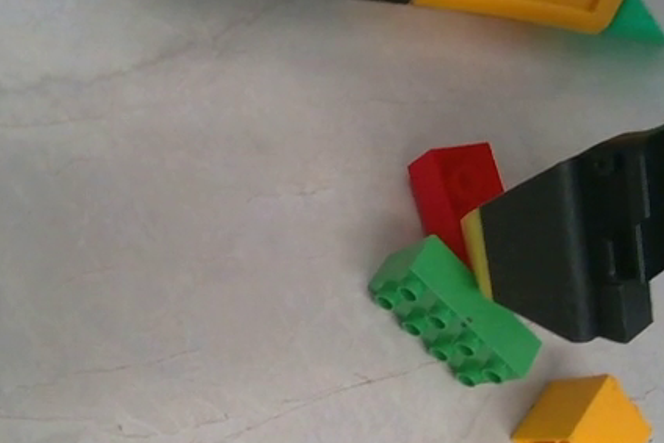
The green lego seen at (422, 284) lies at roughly 0.231 meters from the camera.
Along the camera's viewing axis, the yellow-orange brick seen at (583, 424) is 0.242 meters out.
